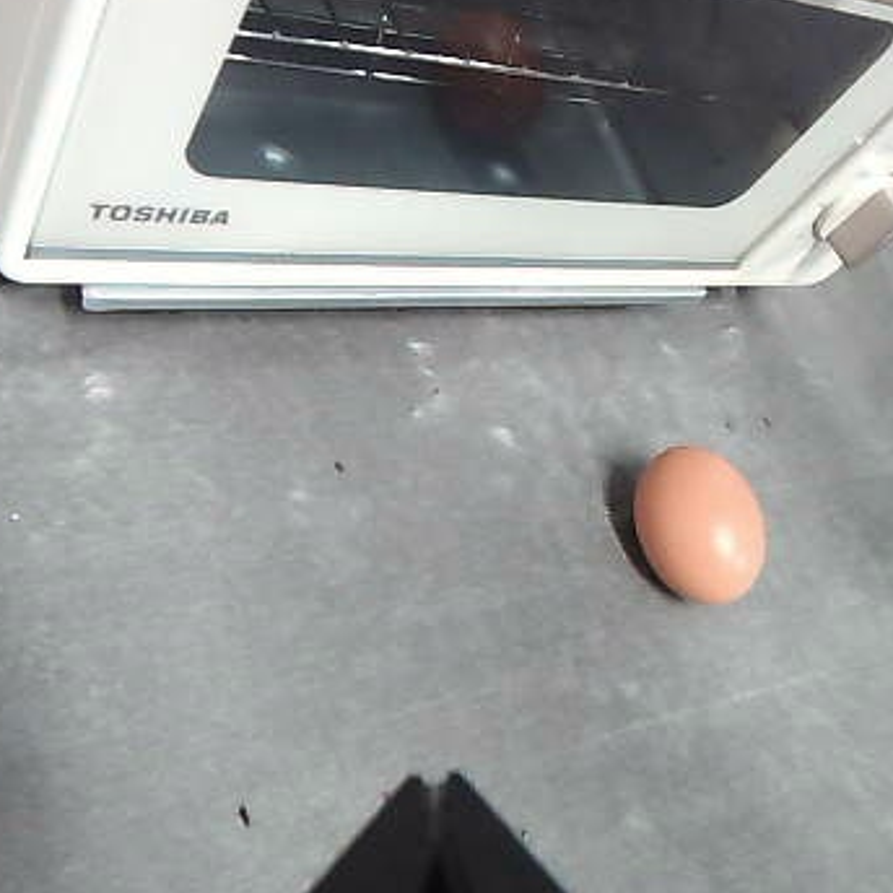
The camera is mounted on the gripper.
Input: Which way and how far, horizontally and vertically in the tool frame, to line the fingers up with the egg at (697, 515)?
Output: It's 9.1 centimeters to the right and 7.3 centimeters down.
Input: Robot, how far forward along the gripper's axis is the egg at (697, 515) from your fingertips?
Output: Approx. 28.9 centimeters.
